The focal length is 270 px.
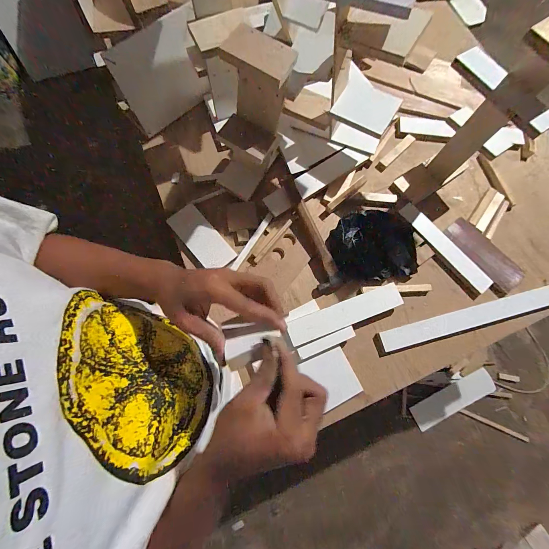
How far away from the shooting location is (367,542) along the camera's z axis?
1.154m

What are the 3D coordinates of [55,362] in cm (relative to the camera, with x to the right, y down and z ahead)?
(-18.0, 7.3, 22.4)

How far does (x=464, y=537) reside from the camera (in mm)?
1187

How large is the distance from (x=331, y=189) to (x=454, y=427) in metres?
1.454

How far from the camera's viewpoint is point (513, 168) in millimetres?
837

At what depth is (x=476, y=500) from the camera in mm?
1268

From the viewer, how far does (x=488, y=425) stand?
136.1cm

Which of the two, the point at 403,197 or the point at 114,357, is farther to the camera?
the point at 403,197

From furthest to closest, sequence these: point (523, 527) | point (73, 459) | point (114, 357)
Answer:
point (523, 527), point (114, 357), point (73, 459)

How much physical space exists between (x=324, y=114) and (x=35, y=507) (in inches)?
33.16

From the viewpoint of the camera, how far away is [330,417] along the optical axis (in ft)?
2.031

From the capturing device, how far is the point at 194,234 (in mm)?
716

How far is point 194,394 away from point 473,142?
0.805 m

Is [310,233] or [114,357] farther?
[310,233]

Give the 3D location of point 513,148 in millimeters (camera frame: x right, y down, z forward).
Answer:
(730, -385, 832)

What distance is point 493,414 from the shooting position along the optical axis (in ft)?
4.444

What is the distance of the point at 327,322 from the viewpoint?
0.648 metres

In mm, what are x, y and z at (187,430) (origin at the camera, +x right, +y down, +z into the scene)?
(-108, 193, 338)

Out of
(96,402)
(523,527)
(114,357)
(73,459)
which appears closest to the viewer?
(73,459)

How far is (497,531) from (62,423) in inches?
71.18

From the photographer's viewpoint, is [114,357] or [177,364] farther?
[177,364]

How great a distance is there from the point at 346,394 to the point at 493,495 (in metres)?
1.317

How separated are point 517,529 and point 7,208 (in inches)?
78.86
